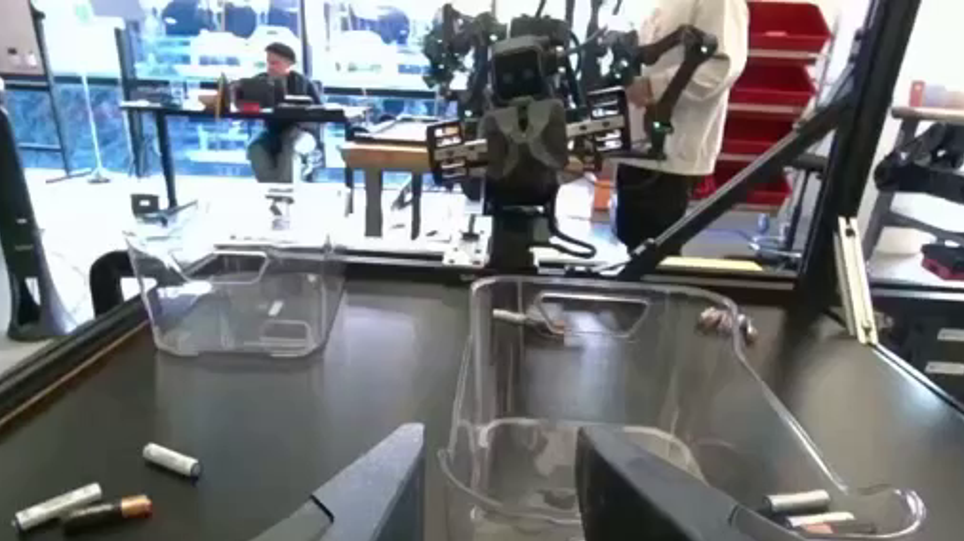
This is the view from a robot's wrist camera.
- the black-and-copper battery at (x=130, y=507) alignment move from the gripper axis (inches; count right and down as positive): (-7.3, 5.6)
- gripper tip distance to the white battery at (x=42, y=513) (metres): 0.324
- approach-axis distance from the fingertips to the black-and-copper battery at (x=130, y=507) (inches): 7.4
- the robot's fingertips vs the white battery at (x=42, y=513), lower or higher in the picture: higher
